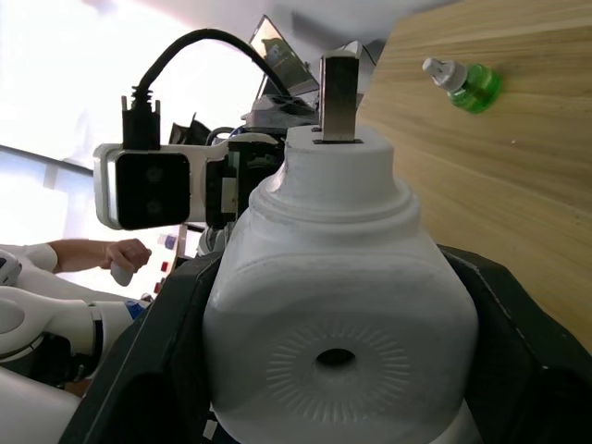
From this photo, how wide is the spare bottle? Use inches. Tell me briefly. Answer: 1.5 inches, roughly.
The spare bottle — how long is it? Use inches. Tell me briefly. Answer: Somewhere around 3.2 inches.
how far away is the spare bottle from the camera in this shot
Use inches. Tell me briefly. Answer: The depth is 14.6 inches.
